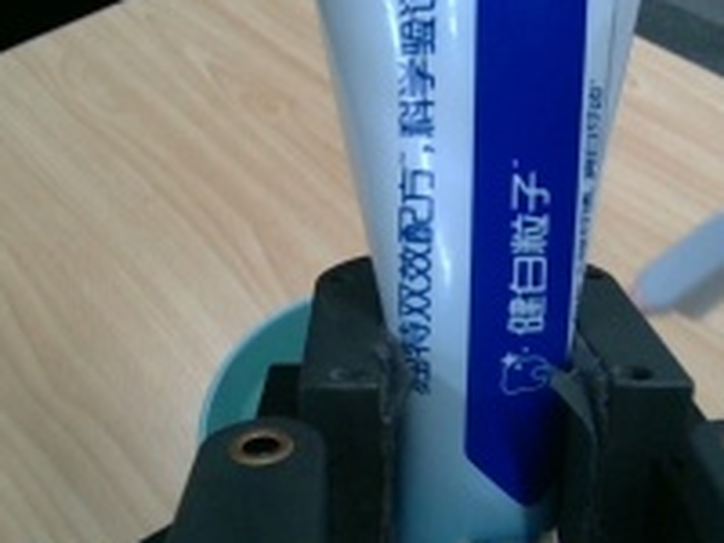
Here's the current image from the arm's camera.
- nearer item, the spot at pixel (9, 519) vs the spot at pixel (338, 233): The spot at pixel (9, 519)
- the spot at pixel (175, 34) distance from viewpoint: 0.498 m
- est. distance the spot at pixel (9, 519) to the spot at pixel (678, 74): 0.400 m
